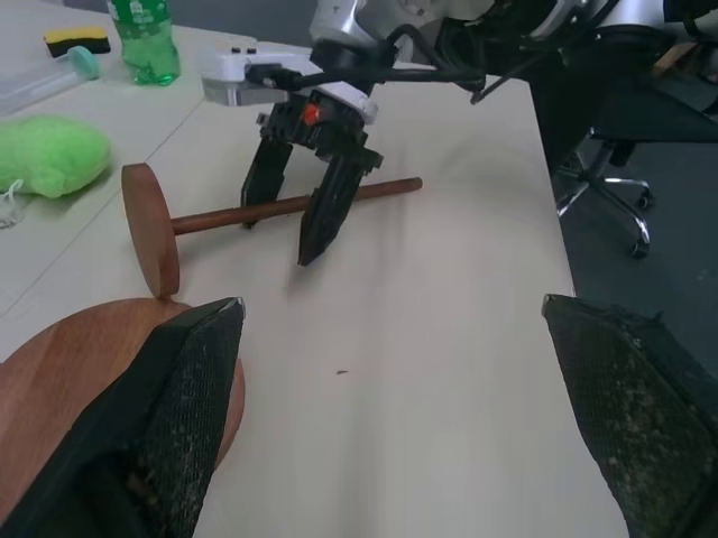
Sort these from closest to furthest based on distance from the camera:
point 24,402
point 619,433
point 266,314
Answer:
point 619,433
point 24,402
point 266,314

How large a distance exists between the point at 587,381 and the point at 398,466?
7.08 inches

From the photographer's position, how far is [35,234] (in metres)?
0.336

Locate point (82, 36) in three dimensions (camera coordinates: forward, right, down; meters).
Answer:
(0.542, -0.341, -0.289)

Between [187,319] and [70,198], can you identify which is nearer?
[187,319]

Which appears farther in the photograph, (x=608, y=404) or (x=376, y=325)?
(x=376, y=325)

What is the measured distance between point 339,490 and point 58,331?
192 mm

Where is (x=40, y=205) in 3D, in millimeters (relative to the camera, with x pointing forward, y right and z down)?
(357, -258, -52)

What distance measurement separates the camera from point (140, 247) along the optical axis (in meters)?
0.283

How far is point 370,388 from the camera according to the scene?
0.886ft

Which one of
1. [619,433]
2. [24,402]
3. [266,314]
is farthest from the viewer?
[266,314]

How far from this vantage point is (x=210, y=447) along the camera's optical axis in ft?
0.257

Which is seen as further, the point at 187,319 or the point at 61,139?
the point at 61,139

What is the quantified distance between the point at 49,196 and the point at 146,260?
12.6 centimetres

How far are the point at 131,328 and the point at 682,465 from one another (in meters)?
0.281

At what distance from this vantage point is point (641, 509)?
0.224 feet

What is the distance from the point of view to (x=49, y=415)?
230 mm

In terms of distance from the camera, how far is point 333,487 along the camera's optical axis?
0.755 ft

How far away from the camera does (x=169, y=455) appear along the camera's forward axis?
63 mm

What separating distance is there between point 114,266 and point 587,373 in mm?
323

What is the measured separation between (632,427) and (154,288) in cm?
27.9

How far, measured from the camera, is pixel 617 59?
31.4 cm

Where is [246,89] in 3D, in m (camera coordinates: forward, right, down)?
(0.244, -0.062, -0.100)
